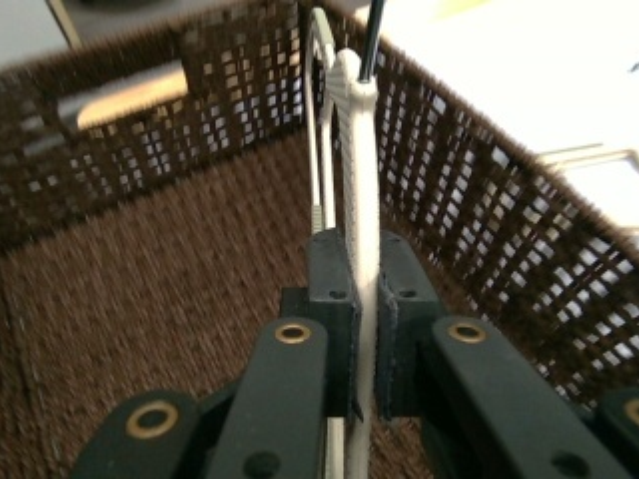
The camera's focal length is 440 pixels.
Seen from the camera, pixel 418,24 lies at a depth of 49.9 centimeters.
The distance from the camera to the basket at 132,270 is 28.7 centimeters.
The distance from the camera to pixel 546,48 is 44.3 centimeters.
